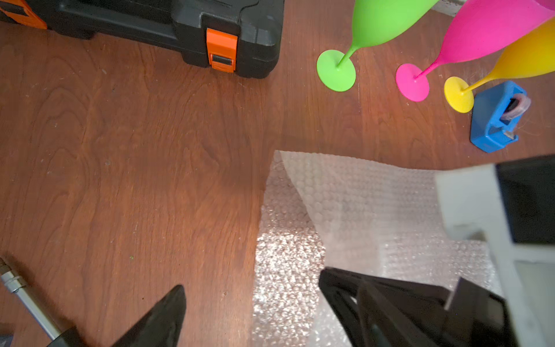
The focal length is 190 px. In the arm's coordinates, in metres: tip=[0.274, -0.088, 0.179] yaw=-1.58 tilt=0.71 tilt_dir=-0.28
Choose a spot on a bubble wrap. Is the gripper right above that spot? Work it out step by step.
Bubble wrap: at (284, 270)
Going straight down, the gripper lands at: (247, 246)
Gap right in the image ≈ 0.051 m
Gap up in the image ≈ -0.030 m
Image right, in the arm's axes = (cos(yaw), sin(yaw)) = (cos(-1.58), sin(-1.58)) = (-0.009, -1.000)
Image up, in the arm's axes = (-sin(yaw), cos(yaw)) = (1.000, -0.009)
Move = gap right * image right + gap up * image up = 0.051 * (-0.009, -1.000) + (-0.030) * (1.000, -0.009) = (-0.030, -0.051) m
Target = tip + move = (0.274, -0.088) + (-0.030, -0.051) = (0.244, -0.139) m
Distance to move = sqrt((-0.030)^2 + (-0.051)^2) = 0.059 m
Lined up (within 0.02 m)? 0.059 >= 0.02, so no
